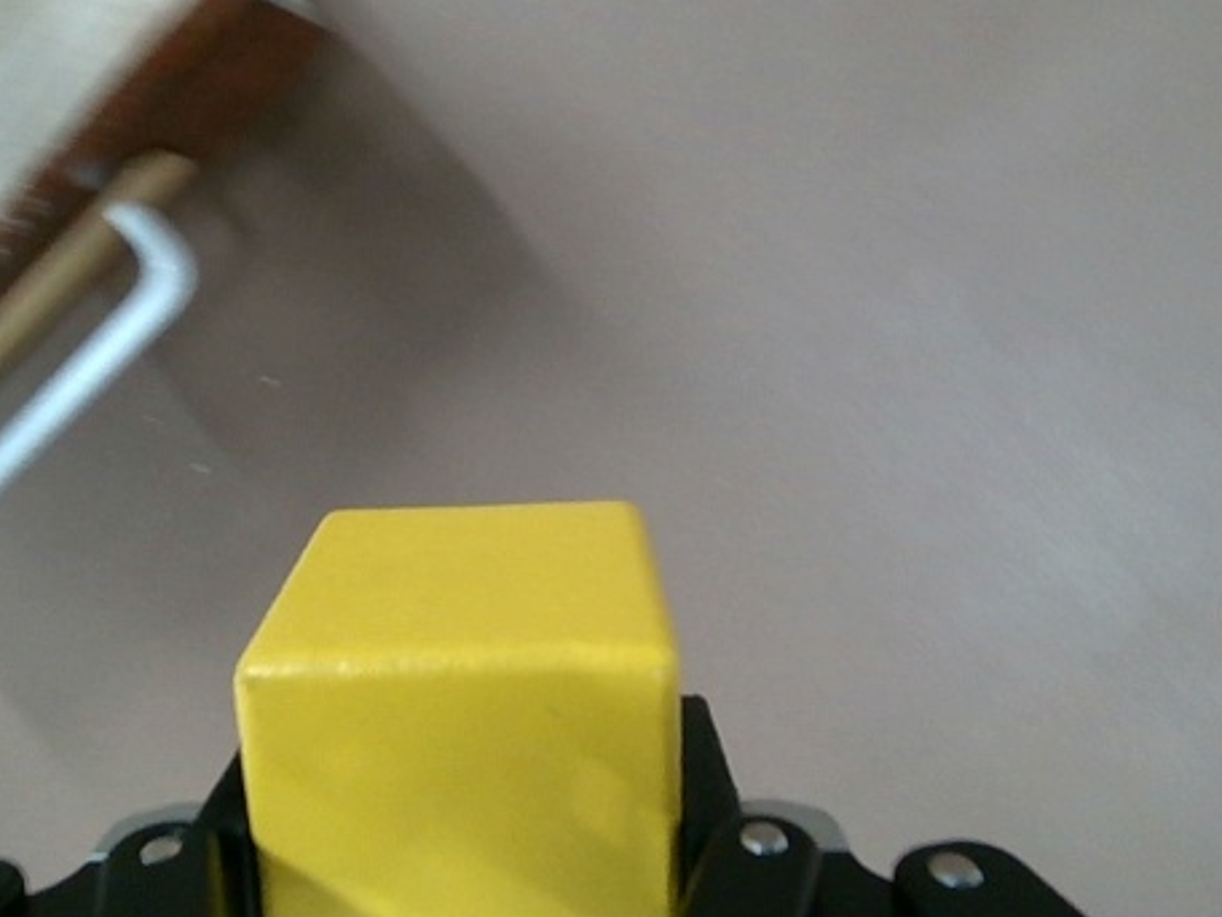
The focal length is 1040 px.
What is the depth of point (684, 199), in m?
0.439
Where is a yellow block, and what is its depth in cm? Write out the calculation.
Location: (456, 685)
Edges: (242, 754), (679, 754)
Apparent span = 679 − 242 = 437 px
Actual span ≈ 5.1 cm
Distance from the camera = focal length × actual span / apparent span = 1040 × 5.1 / 437 = 12.1 cm
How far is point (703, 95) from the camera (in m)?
0.433
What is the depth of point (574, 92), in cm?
44.1
